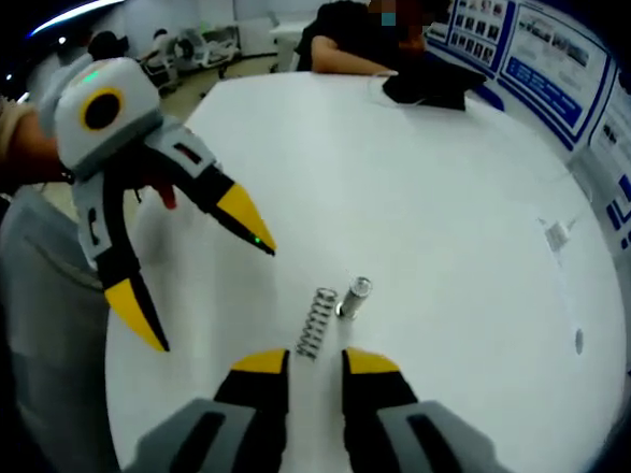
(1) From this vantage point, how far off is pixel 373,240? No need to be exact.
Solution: 20 centimetres
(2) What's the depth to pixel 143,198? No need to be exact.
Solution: 23 centimetres
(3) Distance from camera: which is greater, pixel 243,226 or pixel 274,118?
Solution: pixel 274,118
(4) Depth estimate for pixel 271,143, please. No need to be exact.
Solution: 28 centimetres
